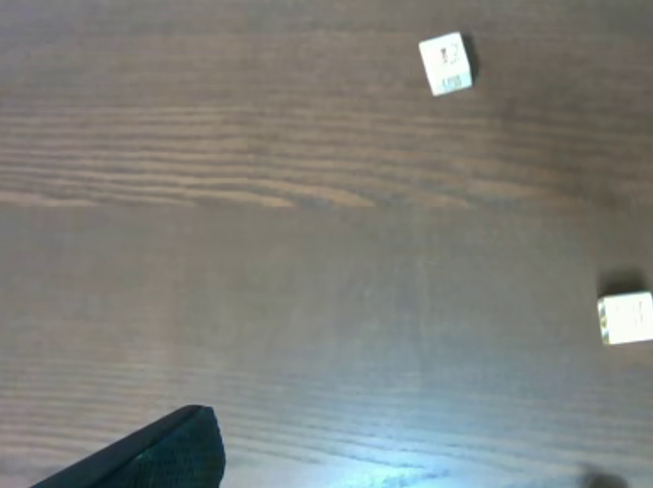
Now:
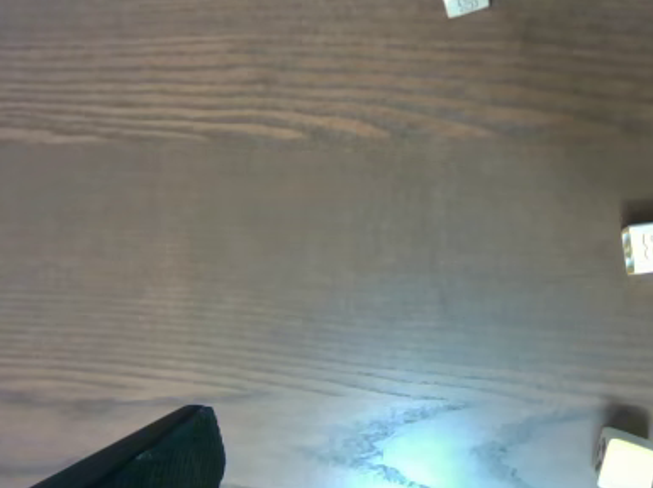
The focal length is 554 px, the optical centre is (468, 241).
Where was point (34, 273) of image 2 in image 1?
[15, 335]
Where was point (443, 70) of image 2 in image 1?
[428, 144]
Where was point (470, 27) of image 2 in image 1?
[454, 105]
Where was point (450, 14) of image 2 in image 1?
[435, 92]
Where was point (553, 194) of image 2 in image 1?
[532, 263]
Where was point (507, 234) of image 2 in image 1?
[488, 302]
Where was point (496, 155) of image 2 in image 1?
[477, 225]
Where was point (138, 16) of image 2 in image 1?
[136, 86]
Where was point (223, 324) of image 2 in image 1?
[204, 389]
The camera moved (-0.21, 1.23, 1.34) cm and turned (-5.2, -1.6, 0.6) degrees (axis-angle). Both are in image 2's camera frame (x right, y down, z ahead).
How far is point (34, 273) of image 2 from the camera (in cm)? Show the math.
Match in image 1: (15, 335)
Lens distortion: too large to triangulate
Estimated depth ≈ 40.8 cm
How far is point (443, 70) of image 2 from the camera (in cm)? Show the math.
Match in image 1: (428, 144)
Lens distortion: small
With the camera's turn undone = (428, 144) rotated by (5.2, 1.6, -0.6) degrees = (442, 92)
Disparity in y = 92 - 70 = 22 px
Pixels from centre = 92 - 241 = -149 px
Depth = (focal length × move down - pixels from centre × move ahead) / disparity = (554 × 1.23 - (-149) × 1.34) / 22 = (681.42 - (-199.66)) / 22 = 881.08 / 22 = 40.0 cm
